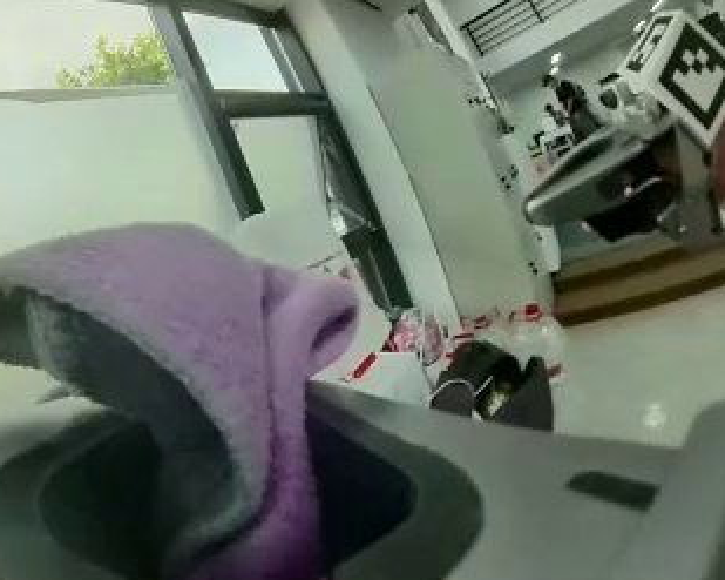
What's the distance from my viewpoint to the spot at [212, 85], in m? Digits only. 1.252
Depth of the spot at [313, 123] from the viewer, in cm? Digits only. 200.3
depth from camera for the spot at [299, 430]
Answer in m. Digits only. 0.096
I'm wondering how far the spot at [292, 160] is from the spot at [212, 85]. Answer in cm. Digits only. 61.7
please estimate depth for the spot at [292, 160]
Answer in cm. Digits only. 177.8
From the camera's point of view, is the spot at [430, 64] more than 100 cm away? yes
